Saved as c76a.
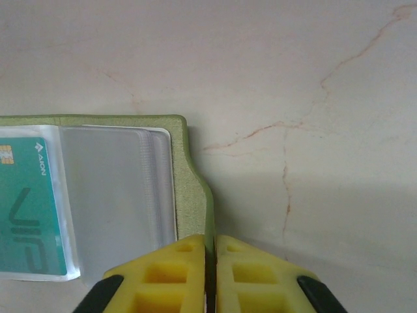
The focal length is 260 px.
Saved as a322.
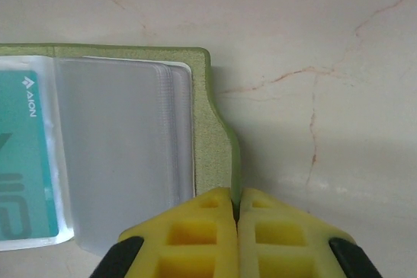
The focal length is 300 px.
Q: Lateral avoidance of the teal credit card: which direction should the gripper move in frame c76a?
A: Right
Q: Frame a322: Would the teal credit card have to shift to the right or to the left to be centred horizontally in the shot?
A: Right
